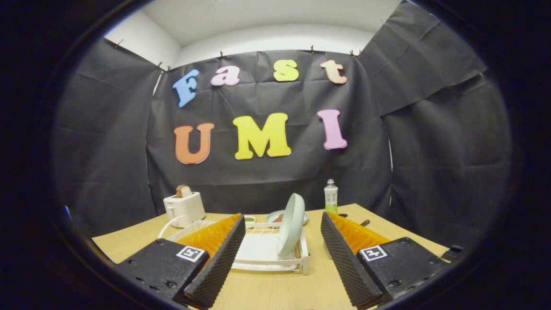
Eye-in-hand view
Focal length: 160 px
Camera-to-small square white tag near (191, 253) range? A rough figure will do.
The distance between the lens and the small square white tag near (191, 253) is 6 centimeters.
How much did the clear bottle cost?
Can't tell from the photo.
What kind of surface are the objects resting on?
They are resting on a light wooden table.
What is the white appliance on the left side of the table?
A toaster.
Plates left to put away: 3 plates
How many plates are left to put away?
3 plates
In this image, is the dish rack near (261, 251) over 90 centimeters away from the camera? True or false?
False.
